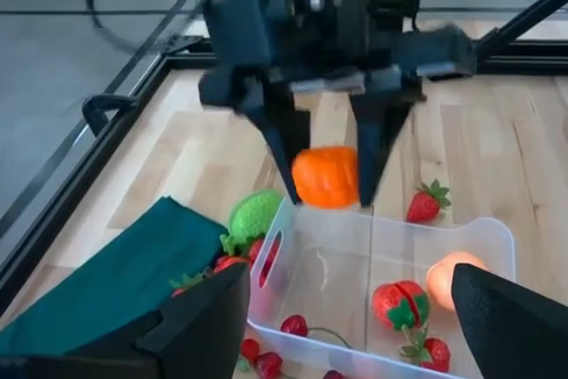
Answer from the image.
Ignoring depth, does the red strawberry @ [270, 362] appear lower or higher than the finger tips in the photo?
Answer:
In the photo, the red strawberry @ [270, 362] appears lower than the finger tips.
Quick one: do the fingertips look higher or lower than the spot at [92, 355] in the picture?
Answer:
The fingertips are higher in the picture.
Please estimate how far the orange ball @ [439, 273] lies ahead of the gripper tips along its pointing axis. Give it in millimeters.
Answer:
Approximately 193 mm.
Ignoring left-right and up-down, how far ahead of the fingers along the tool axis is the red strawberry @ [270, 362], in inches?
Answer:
Something like 6.1 in.
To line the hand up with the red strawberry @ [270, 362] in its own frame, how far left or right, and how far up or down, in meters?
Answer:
Move the gripper 0.051 m left and 0.168 m down.
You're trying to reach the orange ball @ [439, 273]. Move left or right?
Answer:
Right, that's it.
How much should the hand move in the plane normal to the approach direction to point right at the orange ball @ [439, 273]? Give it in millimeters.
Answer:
To line the gripper up with the orange ball @ [439, 273] in its own frame, it should move 95 mm right and 106 mm down.
